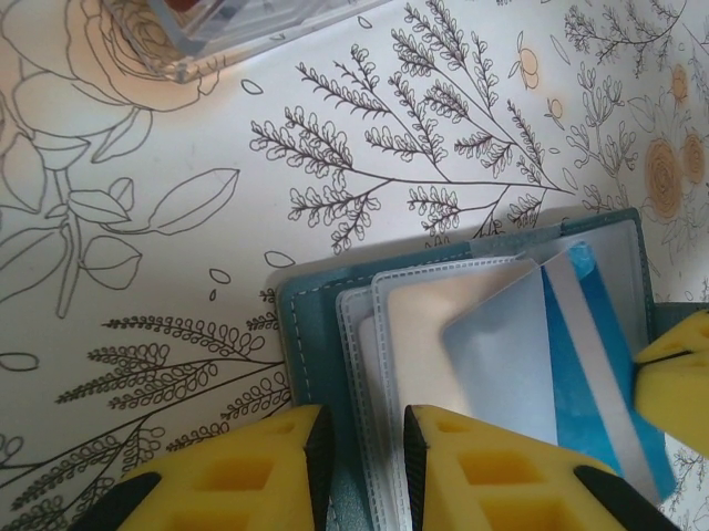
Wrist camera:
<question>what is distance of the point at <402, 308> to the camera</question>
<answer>Depth: 100 millimetres.</answer>
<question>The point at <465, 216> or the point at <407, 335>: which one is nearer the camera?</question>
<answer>The point at <407, 335> is closer.</answer>
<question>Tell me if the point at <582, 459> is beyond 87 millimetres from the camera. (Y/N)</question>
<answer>N</answer>
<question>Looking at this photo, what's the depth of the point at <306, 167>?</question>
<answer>The point at <306, 167> sits about 98 millimetres away.</answer>
